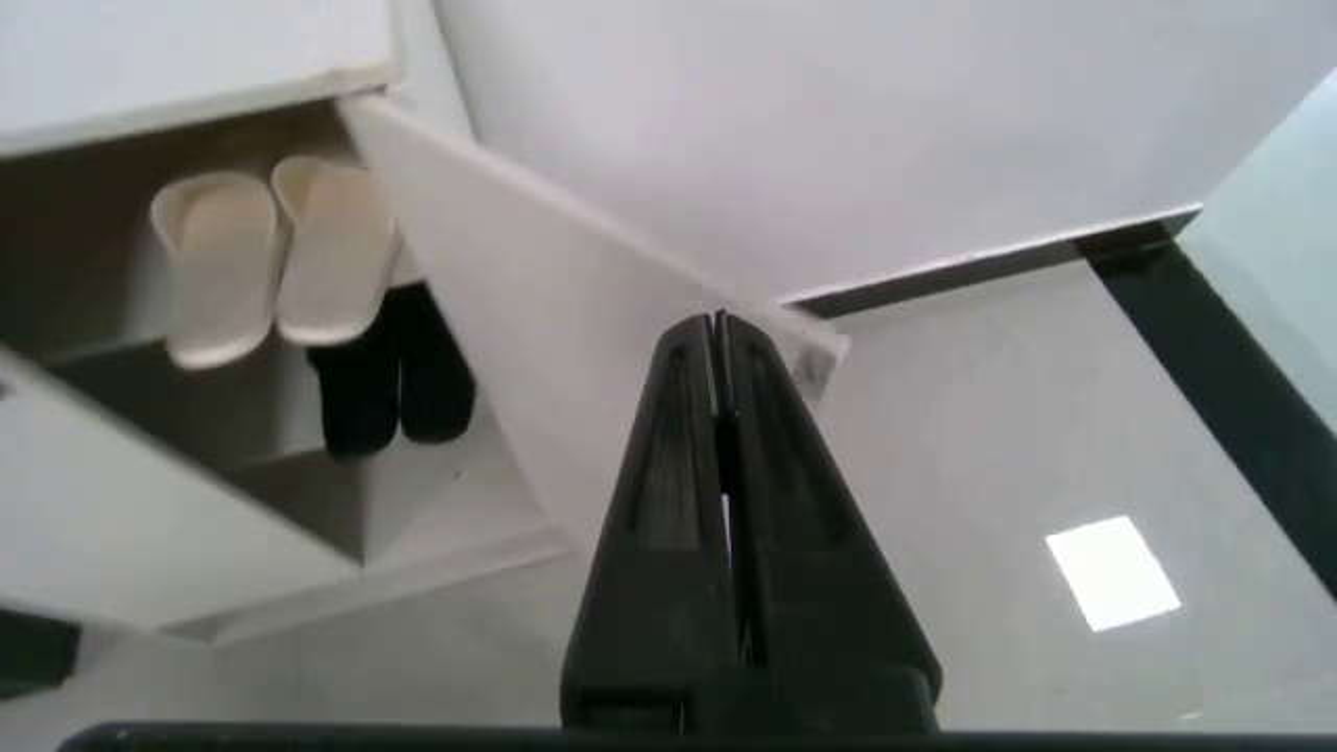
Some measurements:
| the white slipper @ column 216, row 218 width estimate (inches) | 3.3 |
